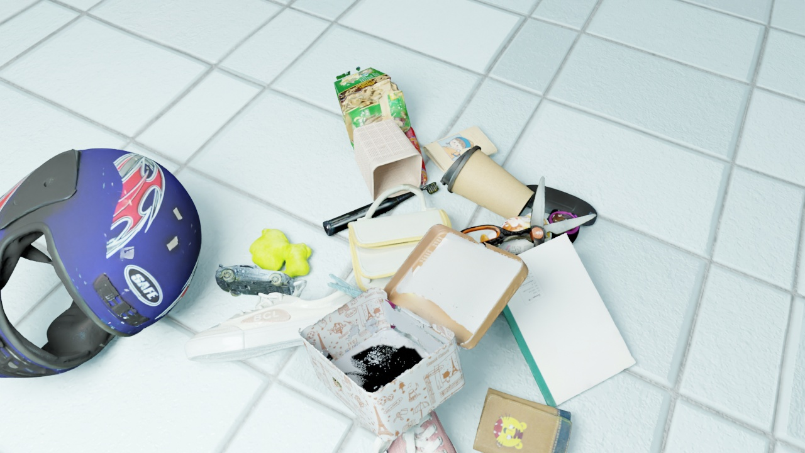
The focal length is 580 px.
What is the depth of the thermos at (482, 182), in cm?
97.0
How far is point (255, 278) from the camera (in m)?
0.84
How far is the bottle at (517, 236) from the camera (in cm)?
91.7
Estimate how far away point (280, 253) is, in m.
0.89
